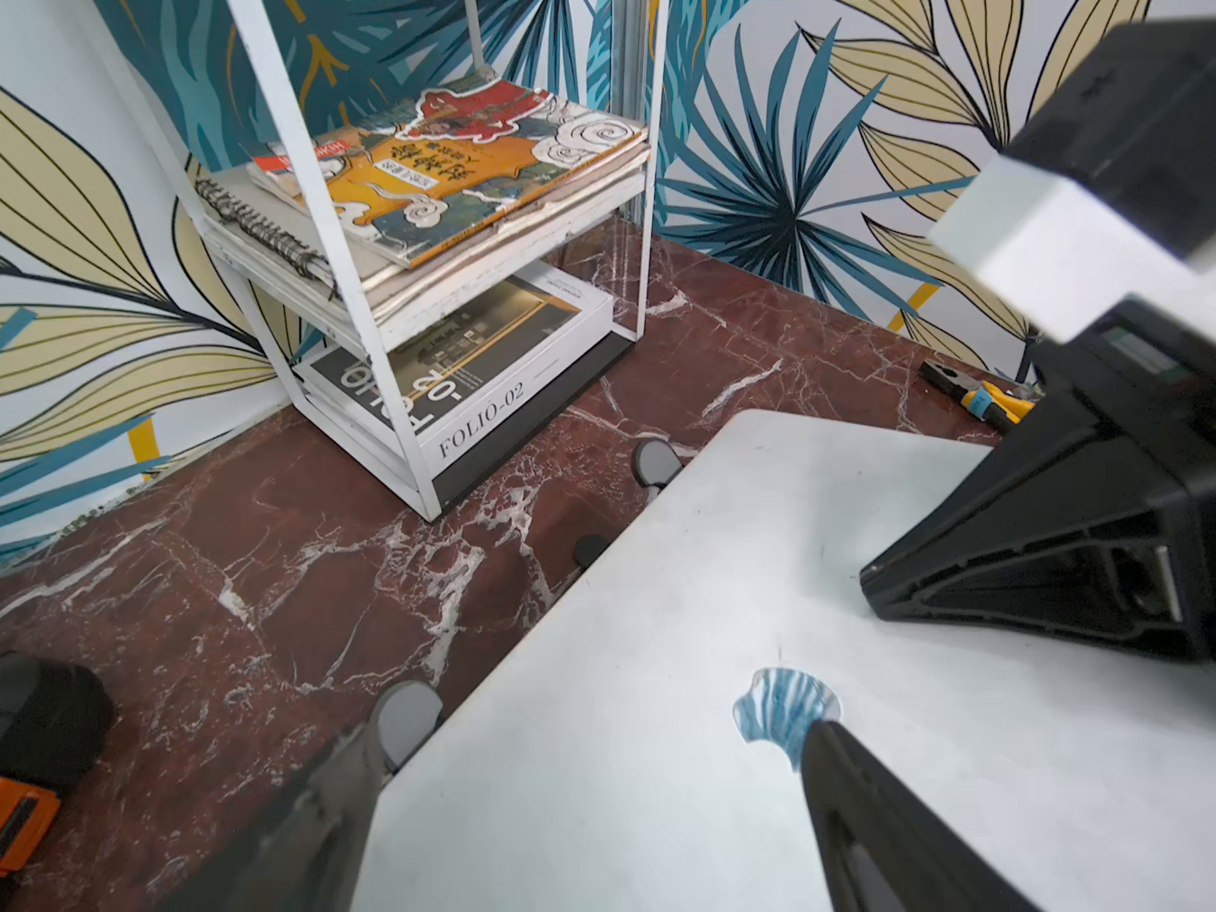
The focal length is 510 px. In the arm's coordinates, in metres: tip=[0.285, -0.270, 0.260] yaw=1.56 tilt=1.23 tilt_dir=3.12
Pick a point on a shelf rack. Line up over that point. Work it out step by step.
Shelf rack: at (338, 315)
Where the gripper would land: (583, 838)
Error right in the picture ≈ -0.141 m
Error up in the picture ≈ 0.227 m
Picture right, in the arm's axes = (cos(yaw), sin(yaw)) = (cos(1.56), sin(1.56)) = (0.011, 1.000)
Picture up, in the arm's axes = (-sin(yaw), cos(yaw)) = (-1.000, 0.011)
Move = error right · picture right + error up · picture up = -0.141 · (0.011, 1.000) + 0.227 · (-1.000, 0.011) = (-0.229, -0.139) m
Goal = tip + move = (0.285, -0.270) + (-0.229, -0.139) = (0.056, -0.409) m
Distance to move = √((-0.229)² + (-0.139)²) = 0.268 m
Already lined up (within 0.02 m)? 0.268 ≥ 0.02, so no
